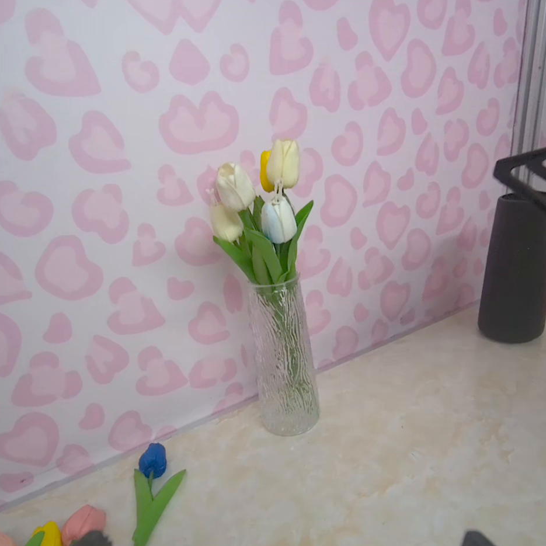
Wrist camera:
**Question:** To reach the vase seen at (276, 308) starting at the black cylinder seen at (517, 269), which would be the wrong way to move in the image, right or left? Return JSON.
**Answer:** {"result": "right"}

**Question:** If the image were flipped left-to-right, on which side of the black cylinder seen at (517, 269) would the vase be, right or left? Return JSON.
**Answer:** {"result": "right"}

